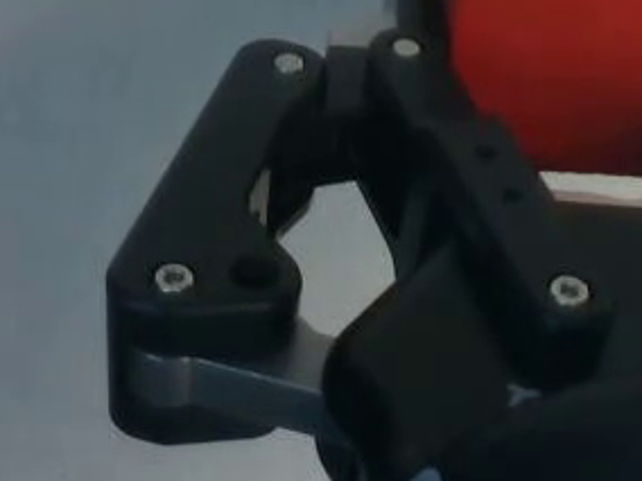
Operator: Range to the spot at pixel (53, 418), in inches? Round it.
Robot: 17
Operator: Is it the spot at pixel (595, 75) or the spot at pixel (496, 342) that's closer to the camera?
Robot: spot at pixel (496, 342)
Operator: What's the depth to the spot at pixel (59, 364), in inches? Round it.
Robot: 16
